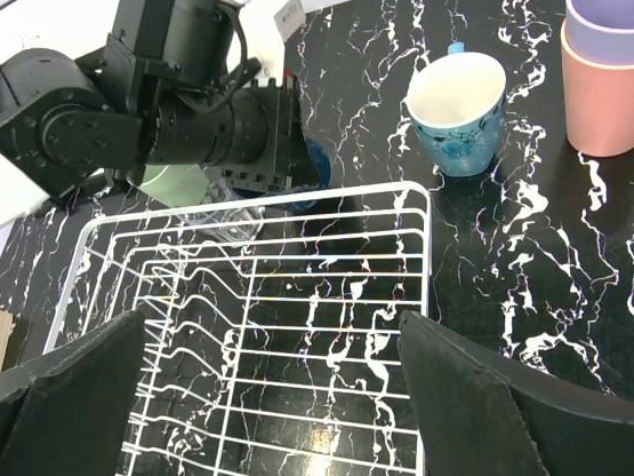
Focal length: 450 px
### Left or right: which way must the jaws travel to line up with the teal cup @ column 457, row 98?
right

### How far past the fingertips, in the pointing direction, is the pink cup @ column 600, row 90 in centimeters? A rough figure will do.
23 cm

### how far is the dish rack @ column 272, row 422 away from the gripper tips
Report lengths in centimeters. A rough figure will do.
34 cm

### How far left/right must the TCP travel to sit in line with the pink cup @ column 600, row 90 in centimeters? A rough figure will do.
25 cm to the right

### find the forward offset of the teal cup @ column 457, row 98 from the fingertips along the approach axis
Report lengths in centimeters. A rough figure will do.
31 cm

